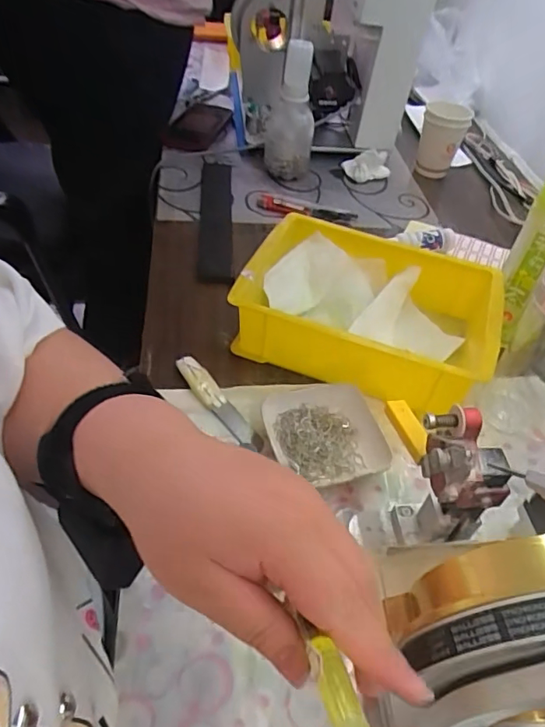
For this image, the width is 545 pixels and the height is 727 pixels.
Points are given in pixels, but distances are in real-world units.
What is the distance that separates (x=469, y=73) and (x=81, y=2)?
71.3cm

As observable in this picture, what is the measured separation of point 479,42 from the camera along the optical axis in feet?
3.304

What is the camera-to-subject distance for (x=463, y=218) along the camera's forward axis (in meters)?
0.821

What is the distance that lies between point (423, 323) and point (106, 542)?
40.3cm

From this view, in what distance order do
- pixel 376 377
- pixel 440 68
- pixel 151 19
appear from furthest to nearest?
pixel 440 68
pixel 151 19
pixel 376 377

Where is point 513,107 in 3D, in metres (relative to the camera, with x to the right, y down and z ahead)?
(0.521, -0.555, 1.122)

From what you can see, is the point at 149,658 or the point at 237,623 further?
the point at 149,658

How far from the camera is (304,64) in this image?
2.177ft

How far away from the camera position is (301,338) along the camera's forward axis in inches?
18.76

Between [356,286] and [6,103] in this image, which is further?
[6,103]

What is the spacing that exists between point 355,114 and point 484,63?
40.0 cm

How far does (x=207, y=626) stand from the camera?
34.8 cm

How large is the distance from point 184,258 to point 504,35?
2.691 ft

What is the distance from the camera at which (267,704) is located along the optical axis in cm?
31.8

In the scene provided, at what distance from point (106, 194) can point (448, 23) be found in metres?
0.746

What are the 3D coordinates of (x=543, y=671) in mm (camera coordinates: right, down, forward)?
(90, 103, 173)

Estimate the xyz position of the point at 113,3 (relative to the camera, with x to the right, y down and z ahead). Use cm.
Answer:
(-20.1, -45.4, 65.3)

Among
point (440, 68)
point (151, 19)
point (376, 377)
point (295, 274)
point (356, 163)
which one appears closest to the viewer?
point (376, 377)

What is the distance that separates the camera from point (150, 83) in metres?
0.734

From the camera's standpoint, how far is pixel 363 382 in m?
0.489

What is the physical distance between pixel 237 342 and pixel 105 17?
463 millimetres

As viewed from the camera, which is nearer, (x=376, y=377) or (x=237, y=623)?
(x=237, y=623)

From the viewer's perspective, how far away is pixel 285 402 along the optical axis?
1.538 ft
